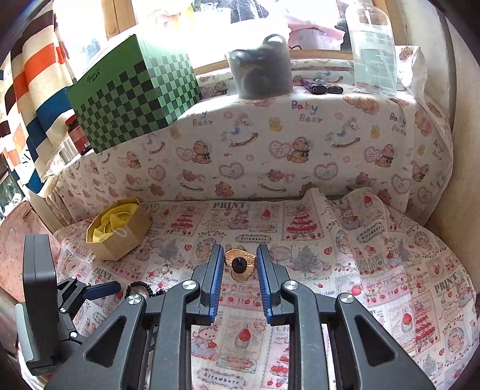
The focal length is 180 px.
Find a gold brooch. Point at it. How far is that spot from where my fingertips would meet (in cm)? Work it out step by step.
Where the fingertips would meet: at (241, 253), depth ≈ 12.9 cm
Gold brooch: at (240, 260), depth ≈ 12.2 cm
Ahead = object depth − fingertip depth = 12.2 − 12.9 = -0.7 cm
Right of the fingertips ≈ -0.1 cm
Down from the fingertips ≈ 0.3 cm
Total distance = √(ahead² + right² + down²) = √((-0.7)² + (-0.1)² + 0.3²) = 0.8 cm
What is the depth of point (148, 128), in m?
0.20
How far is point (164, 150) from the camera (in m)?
0.25
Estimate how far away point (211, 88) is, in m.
0.28
